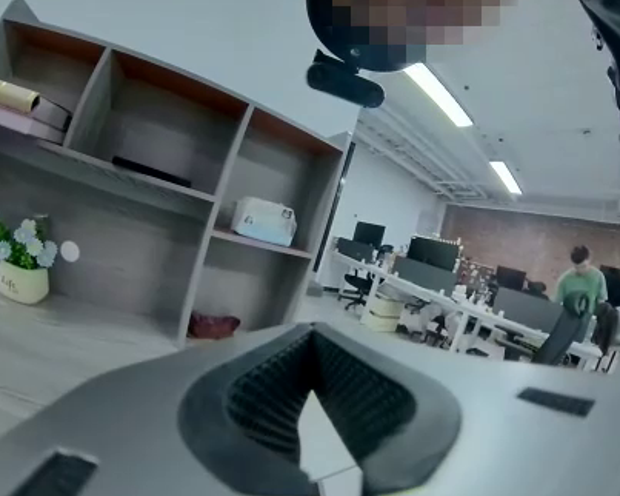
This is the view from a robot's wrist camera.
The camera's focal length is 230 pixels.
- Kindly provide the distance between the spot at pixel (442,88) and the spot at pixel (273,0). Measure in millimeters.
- about 1633 mm
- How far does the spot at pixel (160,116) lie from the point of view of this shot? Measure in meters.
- about 0.404 m
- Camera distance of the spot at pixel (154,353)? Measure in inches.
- about 15.5 in
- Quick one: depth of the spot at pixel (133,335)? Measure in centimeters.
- about 40.9 cm
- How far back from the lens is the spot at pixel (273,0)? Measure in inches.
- about 16.5 in
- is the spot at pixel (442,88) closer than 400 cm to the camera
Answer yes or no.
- yes
